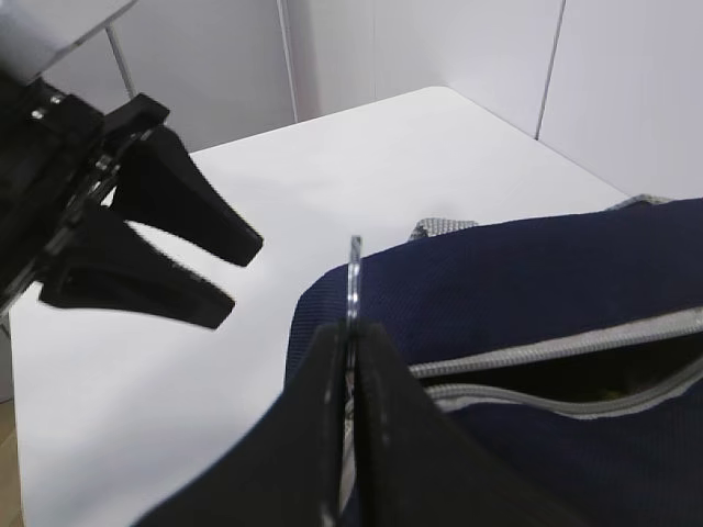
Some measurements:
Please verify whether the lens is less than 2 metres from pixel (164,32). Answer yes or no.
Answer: Yes.
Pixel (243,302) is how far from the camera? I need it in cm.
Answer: I'd say 48.5 centimetres.
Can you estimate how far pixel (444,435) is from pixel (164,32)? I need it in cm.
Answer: That's roughly 120.9 centimetres.
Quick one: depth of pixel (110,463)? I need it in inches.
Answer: Its depth is about 14.7 inches.
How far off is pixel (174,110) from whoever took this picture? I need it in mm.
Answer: Somewhere near 1217 millimetres.
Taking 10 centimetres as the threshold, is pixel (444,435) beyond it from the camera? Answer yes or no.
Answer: No.
